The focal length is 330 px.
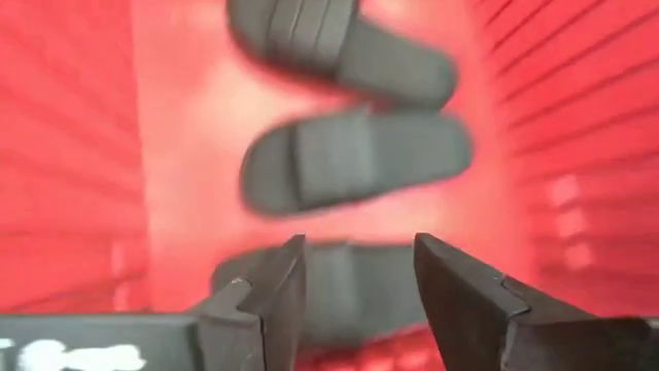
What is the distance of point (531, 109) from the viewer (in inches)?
13.74

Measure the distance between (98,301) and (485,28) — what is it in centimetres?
46.4

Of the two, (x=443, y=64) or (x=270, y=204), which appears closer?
(x=270, y=204)

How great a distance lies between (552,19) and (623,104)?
108mm

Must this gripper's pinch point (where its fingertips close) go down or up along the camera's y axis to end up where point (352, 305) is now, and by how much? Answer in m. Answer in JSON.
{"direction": "down", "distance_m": 0.074}

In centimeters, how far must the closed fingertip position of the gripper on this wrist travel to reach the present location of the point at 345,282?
16.8

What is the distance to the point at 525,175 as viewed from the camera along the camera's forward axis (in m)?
0.37

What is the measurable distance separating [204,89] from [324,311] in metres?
0.24

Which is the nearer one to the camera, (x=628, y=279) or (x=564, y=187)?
(x=628, y=279)

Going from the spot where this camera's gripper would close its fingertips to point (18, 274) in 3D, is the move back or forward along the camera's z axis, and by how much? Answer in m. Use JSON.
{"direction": "forward", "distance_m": 0.037}

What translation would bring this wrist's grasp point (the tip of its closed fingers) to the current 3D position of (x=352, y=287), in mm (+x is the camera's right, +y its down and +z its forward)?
(7, 60, 158)

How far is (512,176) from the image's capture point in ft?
1.24

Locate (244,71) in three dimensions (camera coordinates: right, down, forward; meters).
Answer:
(-0.088, -0.119, 0.341)

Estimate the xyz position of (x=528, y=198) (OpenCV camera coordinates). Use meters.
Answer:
(0.218, 0.011, 0.367)

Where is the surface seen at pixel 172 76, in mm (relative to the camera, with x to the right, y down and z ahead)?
(-154, -108, 325)

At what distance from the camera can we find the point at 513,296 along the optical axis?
65 millimetres

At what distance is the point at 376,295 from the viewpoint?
0.30m

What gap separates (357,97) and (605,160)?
23.0cm

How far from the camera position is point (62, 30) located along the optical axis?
0.20 metres

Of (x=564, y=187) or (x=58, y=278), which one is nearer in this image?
(x=58, y=278)

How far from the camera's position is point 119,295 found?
23.6 centimetres

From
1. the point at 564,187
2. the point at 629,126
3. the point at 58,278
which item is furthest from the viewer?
the point at 564,187

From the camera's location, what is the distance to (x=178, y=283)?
0.981 ft

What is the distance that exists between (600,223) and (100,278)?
1.299 feet

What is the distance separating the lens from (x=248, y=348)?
0.05 meters

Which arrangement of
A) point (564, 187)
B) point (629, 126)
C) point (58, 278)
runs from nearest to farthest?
point (58, 278) → point (629, 126) → point (564, 187)

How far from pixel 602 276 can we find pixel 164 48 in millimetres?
462
